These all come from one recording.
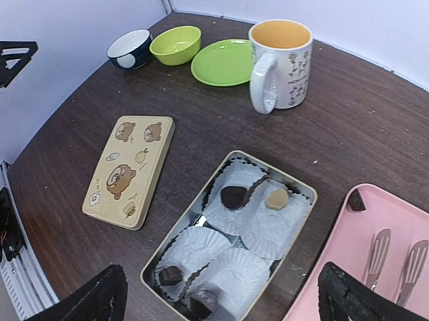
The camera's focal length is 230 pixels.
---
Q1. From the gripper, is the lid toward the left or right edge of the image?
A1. left

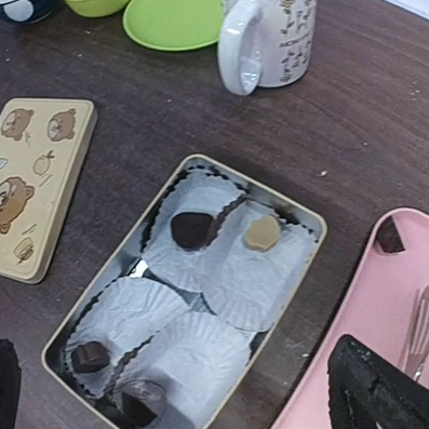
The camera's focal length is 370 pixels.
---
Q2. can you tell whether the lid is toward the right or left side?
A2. left

